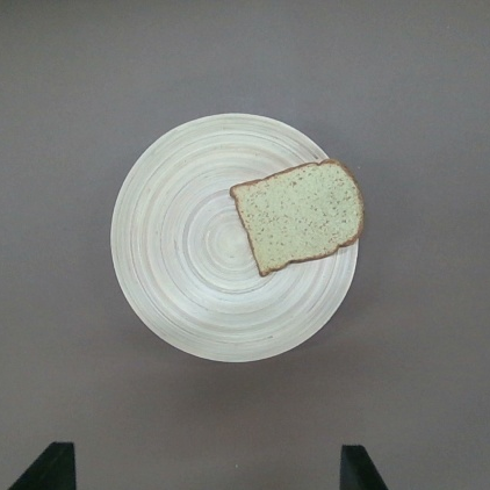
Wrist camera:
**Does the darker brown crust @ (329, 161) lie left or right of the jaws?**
Pretty sure it's right.

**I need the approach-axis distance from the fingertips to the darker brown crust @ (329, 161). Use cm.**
Around 35.9 cm forward.

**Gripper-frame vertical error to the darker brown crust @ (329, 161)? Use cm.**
It's 16.9 cm up in the gripper's frame.

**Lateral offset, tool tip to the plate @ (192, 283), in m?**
Approximately 0.050 m to the left.

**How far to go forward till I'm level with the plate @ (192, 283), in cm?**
Looks like 41.8 cm.

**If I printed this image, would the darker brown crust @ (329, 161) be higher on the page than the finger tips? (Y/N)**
Y.

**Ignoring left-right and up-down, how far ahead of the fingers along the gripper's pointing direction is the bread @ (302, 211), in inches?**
I'd say 14.8 in.

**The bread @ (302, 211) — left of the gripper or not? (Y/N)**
N

